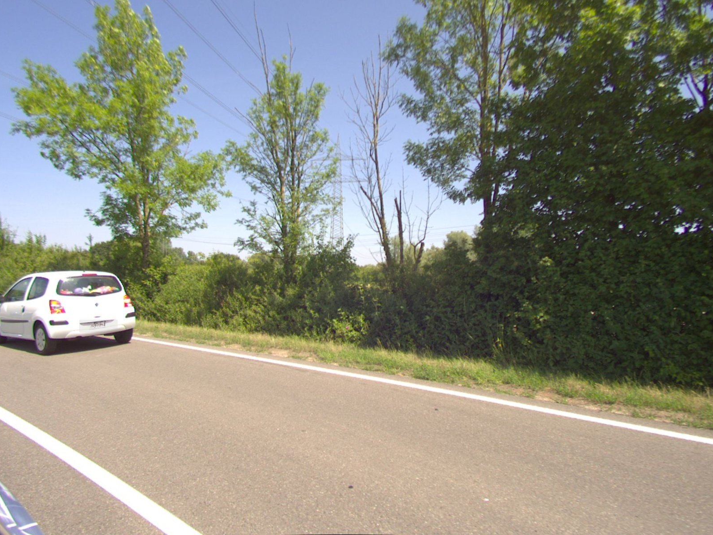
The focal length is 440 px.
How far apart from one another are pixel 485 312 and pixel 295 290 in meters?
5.01

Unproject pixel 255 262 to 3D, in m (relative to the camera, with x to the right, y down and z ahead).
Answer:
(-3.28, -0.15, 14.28)

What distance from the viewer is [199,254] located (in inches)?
569

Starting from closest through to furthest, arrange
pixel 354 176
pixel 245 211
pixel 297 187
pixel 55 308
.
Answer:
pixel 55 308 < pixel 354 176 < pixel 297 187 < pixel 245 211

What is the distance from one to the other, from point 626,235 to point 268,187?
828 cm

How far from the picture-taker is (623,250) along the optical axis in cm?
667

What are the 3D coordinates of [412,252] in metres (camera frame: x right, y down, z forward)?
(1.30, -0.34, 10.39)

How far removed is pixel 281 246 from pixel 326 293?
2.67 metres

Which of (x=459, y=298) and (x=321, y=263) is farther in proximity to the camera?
(x=321, y=263)

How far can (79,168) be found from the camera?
551 inches

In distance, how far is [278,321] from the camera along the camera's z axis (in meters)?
10.5

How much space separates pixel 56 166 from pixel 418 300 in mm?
14701

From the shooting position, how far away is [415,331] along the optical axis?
26.7ft

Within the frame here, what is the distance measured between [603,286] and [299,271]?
6830 mm

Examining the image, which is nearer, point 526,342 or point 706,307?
point 706,307

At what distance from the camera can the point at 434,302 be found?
8.55m

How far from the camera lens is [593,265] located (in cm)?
653

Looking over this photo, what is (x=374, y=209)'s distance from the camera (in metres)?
10.5

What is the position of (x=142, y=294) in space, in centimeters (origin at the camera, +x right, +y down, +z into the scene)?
(-700, 84, 1437)

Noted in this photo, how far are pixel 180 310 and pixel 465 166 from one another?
9270 millimetres

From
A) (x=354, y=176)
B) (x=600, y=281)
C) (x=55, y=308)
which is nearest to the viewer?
(x=600, y=281)

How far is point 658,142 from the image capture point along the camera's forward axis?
6.16 meters

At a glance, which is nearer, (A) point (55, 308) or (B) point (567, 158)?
(B) point (567, 158)
